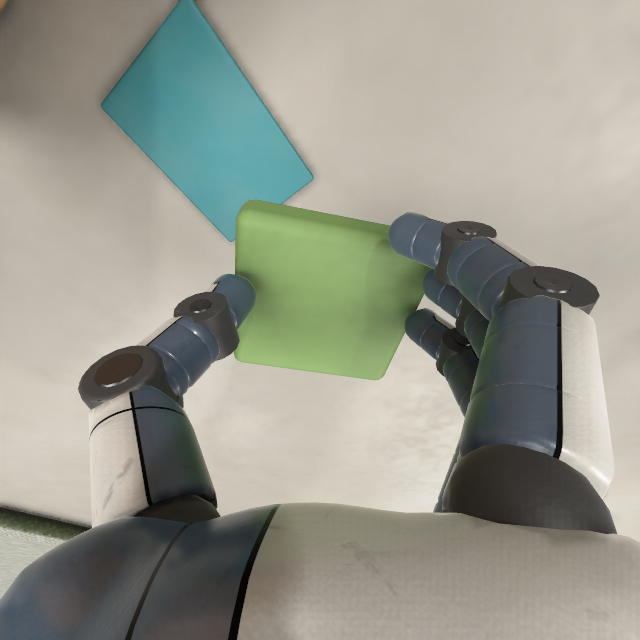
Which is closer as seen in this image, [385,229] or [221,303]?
[221,303]

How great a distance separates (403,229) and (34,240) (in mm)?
326

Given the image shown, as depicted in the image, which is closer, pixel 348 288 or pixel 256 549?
pixel 256 549

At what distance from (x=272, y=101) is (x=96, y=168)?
14.3 cm

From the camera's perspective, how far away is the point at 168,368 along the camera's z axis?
0.307ft

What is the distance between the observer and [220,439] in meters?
0.474

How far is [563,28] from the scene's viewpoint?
18.0 cm

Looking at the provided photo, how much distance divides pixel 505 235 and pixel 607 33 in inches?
4.95

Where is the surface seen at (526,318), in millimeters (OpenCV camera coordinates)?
(41, 0, 62)

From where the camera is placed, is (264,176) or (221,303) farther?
(264,176)

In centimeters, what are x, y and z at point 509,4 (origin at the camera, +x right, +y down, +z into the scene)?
(10.7, -17.8, 17.4)

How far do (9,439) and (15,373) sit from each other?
0.632ft

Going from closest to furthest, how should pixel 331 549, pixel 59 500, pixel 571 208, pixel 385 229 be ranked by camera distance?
pixel 331 549 → pixel 385 229 → pixel 571 208 → pixel 59 500

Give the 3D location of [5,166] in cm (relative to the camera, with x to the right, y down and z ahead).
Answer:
(-23.7, -11.6, 23.3)

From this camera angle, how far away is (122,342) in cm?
34.7

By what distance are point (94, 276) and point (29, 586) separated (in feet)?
1.058

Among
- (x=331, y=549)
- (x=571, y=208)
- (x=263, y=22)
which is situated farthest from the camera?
(x=571, y=208)

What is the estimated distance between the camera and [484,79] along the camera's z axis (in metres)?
0.195

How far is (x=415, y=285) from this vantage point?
0.458 ft

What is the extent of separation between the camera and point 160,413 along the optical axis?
0.253 ft

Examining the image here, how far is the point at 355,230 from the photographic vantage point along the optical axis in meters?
0.128

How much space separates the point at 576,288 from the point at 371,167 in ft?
0.634

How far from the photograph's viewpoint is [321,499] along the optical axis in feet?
2.001
